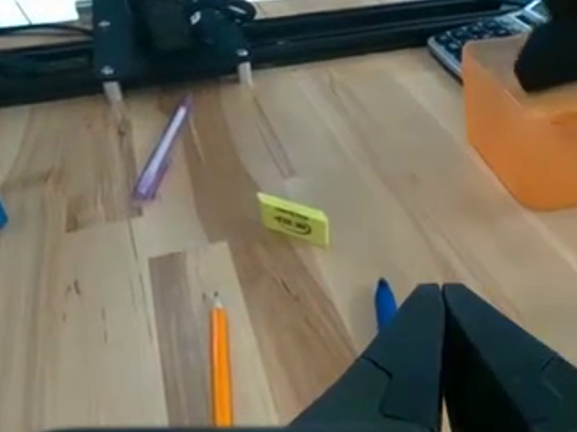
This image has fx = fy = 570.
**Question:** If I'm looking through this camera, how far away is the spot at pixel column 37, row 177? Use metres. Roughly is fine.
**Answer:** That's 0.41 meters.

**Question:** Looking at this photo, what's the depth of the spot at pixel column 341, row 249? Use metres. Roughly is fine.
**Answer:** About 0.33 meters from the camera.

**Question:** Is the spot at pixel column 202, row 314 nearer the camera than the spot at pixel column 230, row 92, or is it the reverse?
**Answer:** The spot at pixel column 202, row 314 is in front.

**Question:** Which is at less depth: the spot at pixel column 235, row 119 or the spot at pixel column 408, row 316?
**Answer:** Going with the spot at pixel column 408, row 316.

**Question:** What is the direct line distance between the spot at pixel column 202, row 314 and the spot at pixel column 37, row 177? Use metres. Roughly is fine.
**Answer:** Just about 0.18 meters.

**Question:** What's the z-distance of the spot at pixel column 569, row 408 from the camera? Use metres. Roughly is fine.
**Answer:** 0.06 meters or so.

